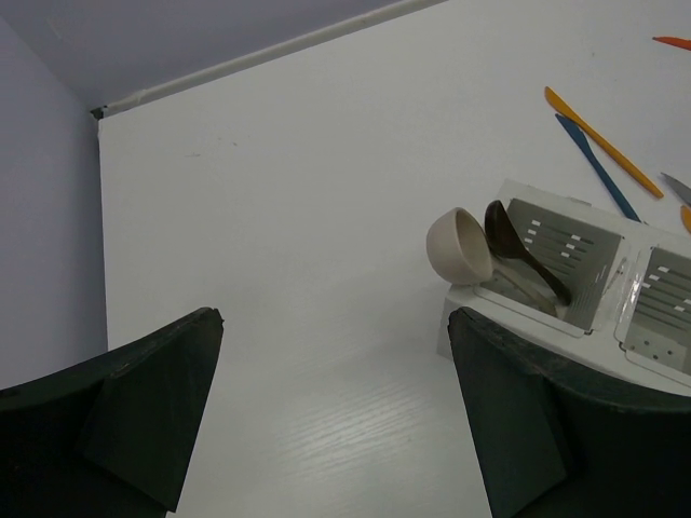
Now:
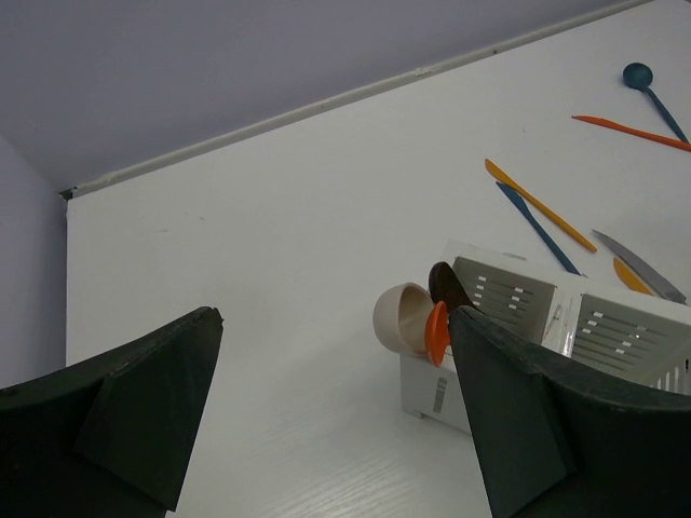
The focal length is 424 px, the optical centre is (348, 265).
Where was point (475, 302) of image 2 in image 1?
[525, 248]
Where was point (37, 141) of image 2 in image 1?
[63, 55]
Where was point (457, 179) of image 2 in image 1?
[511, 109]
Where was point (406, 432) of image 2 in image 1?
[440, 374]
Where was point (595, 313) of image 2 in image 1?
[660, 267]
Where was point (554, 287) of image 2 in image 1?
[620, 238]
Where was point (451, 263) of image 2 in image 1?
[506, 205]
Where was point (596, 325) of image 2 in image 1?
[658, 280]
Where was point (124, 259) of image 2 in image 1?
[157, 184]
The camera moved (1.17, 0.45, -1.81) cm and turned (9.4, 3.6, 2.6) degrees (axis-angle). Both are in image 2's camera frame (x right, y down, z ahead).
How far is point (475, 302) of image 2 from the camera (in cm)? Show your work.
Match in image 1: (525, 248)
Lens distortion: small
With the camera's turn undone = (525, 248) rotated by (-9.4, -3.6, -2.6) degrees = (496, 310)
Disparity in x = 496 − 475 = 21 px
Pixels from centre = 496 − 348 = 148 px
Depth = (focal length × move right − pixels from centre × move ahead) ÷ disparity = (424 × 1.17 − 148 × (-1.81)) ÷ 21 = (496.08 − (-267.88)) ÷ 21 = 763.96 ÷ 21 = 36.4 cm
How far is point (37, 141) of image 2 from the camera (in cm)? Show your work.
Match in image 1: (63, 55)
Lens distortion: small
With the camera's turn undone = (63, 55) rotated by (-9.4, -3.6, -2.6) degrees = (35, 142)
Disparity in x = 35 − 37 = -2 px, too small to triangulate
Depth ≈ 59.5 cm
